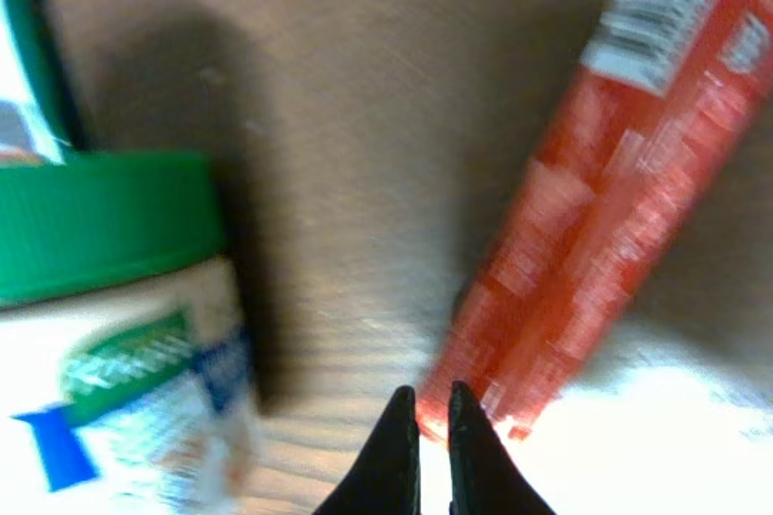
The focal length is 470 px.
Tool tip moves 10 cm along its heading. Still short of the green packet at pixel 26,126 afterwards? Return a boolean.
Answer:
false
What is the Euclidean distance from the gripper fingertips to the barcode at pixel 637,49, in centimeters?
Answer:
7.9 cm
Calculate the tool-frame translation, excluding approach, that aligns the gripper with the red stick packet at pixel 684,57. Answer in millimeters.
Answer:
right 41 mm, up 69 mm
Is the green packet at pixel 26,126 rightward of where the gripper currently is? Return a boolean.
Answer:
false
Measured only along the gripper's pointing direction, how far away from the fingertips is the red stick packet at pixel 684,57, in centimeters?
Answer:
0.7 cm
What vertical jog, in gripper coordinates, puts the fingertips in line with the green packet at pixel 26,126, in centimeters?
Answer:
up 5.0 cm
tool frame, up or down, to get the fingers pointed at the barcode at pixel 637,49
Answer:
up
